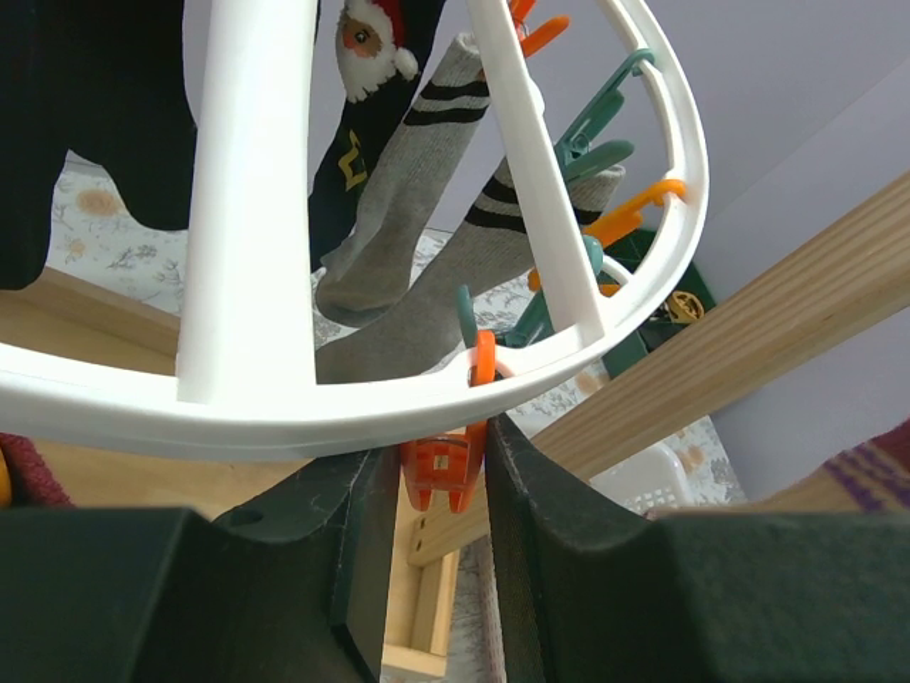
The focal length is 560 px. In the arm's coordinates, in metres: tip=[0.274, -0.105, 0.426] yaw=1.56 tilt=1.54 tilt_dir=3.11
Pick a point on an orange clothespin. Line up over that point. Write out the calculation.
Orange clothespin: at (444, 467)
Going straight down, the gripper lands at: (438, 414)
Gap right in the image ≈ 0.000 m
Gap up in the image ≈ -0.017 m
Image right, in the arm's axes = (cos(yaw), sin(yaw)) = (cos(1.56), sin(1.56)) = (0.011, 1.000)
Image up, in the arm's axes = (-sin(yaw), cos(yaw)) = (-1.000, 0.011)
Move = gap right * image right + gap up * image up = 0.000 * (0.011, 1.000) + (-0.017) * (-1.000, 0.011) = (0.017, 0.000) m
Target = tip + move = (0.274, -0.105) + (0.017, 0.000) = (0.291, -0.105) m
Length of the move = sqrt(0.017^2 + 0.000^2) = 0.017 m
Lined up before the move (within 0.02 m)? 0.017 < 0.02, so yes
